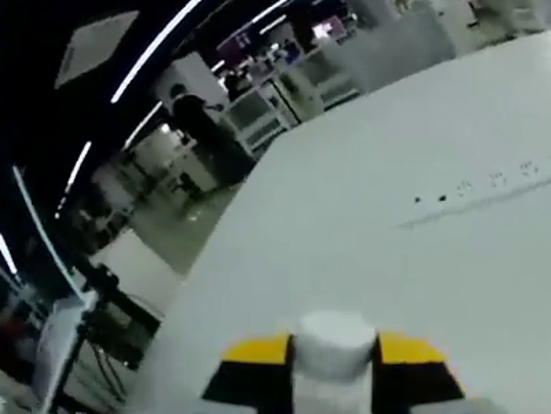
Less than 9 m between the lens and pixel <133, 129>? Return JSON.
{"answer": true}
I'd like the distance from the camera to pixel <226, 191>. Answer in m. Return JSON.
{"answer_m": 3.742}
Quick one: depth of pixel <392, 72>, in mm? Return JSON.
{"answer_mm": 982}
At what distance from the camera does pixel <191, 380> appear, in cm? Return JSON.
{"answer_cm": 32.9}
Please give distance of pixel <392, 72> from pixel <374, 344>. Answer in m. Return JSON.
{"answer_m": 1.141}
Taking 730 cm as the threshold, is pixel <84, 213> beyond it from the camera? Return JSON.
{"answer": false}
